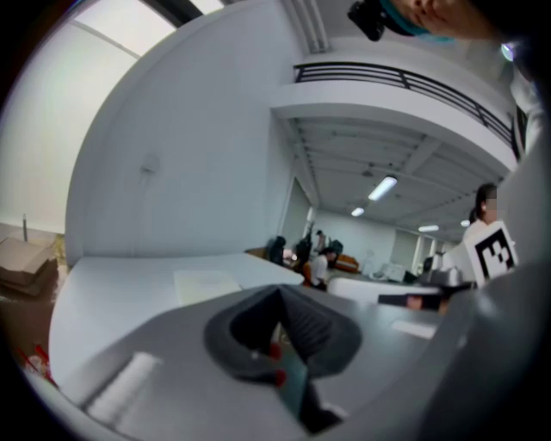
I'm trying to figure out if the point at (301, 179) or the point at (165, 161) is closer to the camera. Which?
The point at (165, 161)

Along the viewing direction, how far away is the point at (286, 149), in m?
1.83 meters

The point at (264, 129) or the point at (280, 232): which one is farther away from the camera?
The point at (280, 232)

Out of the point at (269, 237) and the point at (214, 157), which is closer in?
The point at (214, 157)

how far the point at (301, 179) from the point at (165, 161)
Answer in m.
2.84 meters

